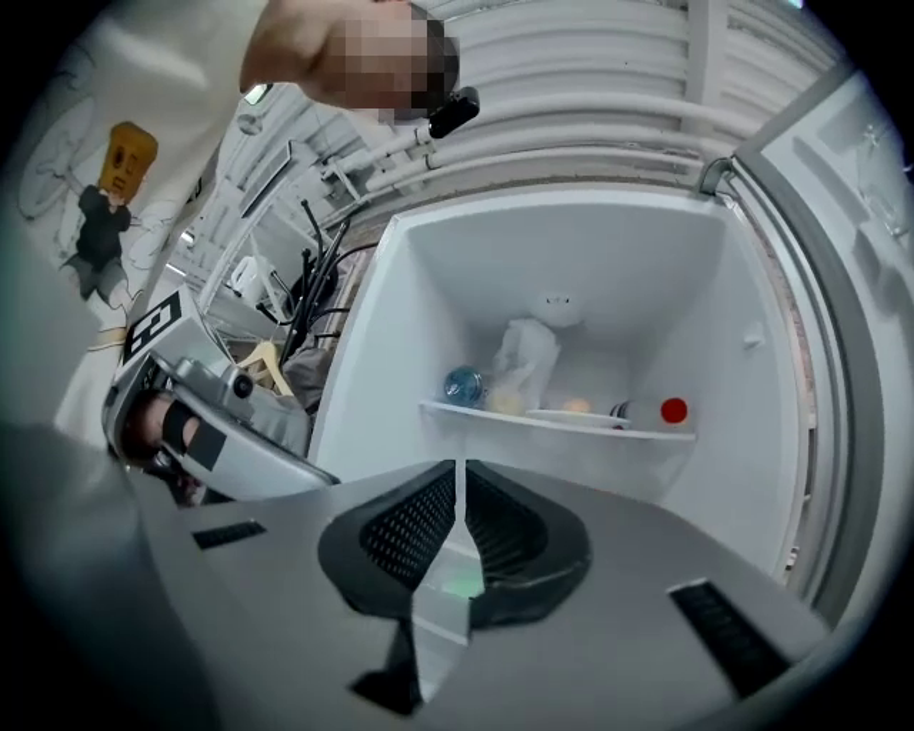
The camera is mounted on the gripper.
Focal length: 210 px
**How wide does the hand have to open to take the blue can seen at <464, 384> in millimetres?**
67

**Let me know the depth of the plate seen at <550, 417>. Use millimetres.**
279

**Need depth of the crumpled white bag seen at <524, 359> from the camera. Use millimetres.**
394

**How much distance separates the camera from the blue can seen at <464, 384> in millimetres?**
353

